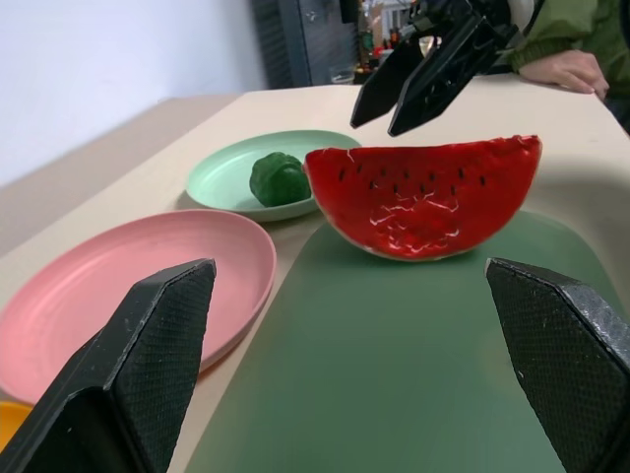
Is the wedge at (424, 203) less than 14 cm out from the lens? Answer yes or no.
no

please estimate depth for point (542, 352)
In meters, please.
0.077 m

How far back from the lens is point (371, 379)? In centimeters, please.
21.0 cm

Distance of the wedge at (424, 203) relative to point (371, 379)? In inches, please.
5.0 in

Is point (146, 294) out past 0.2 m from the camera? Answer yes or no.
no

